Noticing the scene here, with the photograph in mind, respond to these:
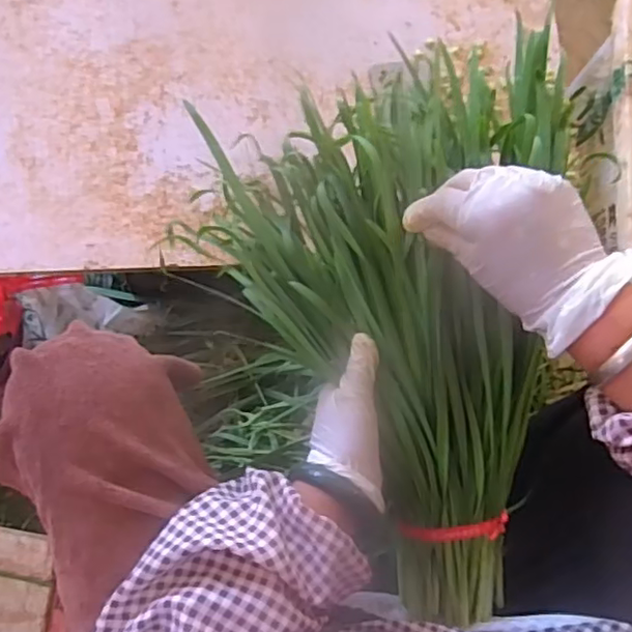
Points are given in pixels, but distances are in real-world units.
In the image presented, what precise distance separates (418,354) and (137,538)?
0.23 meters

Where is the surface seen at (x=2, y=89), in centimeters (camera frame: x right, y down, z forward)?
(-32.1, -22.4, 66.0)

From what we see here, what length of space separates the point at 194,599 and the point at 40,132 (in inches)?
19.78

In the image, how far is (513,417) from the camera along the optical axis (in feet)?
1.55

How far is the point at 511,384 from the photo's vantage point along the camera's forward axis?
46.3 centimetres

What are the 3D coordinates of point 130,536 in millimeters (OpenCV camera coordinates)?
(-119, 143, 381)

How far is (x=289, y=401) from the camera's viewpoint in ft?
2.19

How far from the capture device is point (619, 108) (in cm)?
74.7

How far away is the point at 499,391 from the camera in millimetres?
465

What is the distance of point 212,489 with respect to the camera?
421 mm

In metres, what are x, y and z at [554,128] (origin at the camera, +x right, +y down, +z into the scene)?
(0.166, -0.126, 0.469)

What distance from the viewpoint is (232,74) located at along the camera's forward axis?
2.362 ft

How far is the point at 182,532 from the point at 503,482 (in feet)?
0.86

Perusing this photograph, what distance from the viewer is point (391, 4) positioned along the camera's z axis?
76.3 cm

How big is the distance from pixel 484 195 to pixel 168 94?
43.3 centimetres

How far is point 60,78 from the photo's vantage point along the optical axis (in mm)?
676

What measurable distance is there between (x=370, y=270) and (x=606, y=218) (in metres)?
0.44

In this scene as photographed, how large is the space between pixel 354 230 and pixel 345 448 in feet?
0.51
